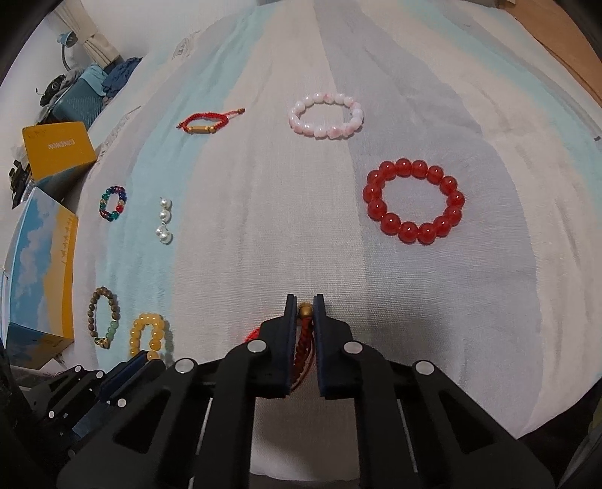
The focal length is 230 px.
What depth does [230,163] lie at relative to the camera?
0.205 m

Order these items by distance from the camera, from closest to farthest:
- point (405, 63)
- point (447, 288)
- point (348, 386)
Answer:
point (348, 386) < point (447, 288) < point (405, 63)

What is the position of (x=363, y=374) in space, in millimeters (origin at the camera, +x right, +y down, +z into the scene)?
(18, 42, 65)

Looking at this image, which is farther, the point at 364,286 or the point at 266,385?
the point at 364,286

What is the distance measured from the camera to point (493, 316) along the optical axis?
4.54 inches

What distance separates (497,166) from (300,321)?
214mm

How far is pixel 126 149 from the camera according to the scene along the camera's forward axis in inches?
11.71

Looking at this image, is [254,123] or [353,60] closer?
[254,123]

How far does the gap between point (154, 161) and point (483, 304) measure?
1.230 feet

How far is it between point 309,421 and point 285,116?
0.880 ft

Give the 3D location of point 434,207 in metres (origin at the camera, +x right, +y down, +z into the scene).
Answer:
(0.095, -0.028, 0.153)

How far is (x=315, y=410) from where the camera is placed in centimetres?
11.7

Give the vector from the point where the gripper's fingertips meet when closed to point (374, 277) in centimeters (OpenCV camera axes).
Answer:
(4.2, -1.6, 1.4)

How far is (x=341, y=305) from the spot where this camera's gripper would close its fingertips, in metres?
0.023

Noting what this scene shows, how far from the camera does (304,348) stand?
11.2 cm

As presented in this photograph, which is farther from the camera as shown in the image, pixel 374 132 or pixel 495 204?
pixel 374 132

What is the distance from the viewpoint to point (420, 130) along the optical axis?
0.180 m

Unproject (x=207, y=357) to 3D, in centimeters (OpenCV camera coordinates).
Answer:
(-7.2, 8.1, 14.2)

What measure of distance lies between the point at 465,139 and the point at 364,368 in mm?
218

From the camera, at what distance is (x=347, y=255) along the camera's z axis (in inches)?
5.97

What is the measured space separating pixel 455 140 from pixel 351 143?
10.2 cm

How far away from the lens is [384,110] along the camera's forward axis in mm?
197

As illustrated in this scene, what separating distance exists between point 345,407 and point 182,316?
137 mm

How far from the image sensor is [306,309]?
12.5 centimetres

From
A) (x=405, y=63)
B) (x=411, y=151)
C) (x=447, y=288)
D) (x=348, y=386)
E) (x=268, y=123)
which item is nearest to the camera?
(x=348, y=386)

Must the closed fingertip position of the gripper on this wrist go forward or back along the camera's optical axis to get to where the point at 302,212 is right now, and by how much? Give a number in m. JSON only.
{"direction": "forward", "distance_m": 0.040}

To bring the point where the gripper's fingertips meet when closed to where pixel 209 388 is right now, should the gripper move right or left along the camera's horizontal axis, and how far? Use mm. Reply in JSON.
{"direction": "left", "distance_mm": 35}
